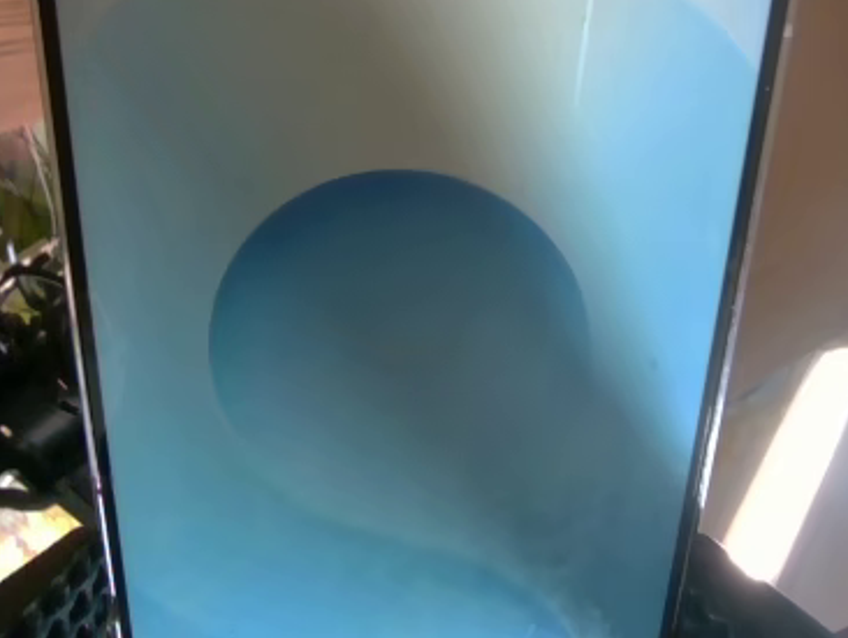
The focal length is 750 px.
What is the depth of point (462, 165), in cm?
7.3
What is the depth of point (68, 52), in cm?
7.0
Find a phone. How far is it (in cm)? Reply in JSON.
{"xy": [411, 89], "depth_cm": 7.1}
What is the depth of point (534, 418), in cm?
8.3
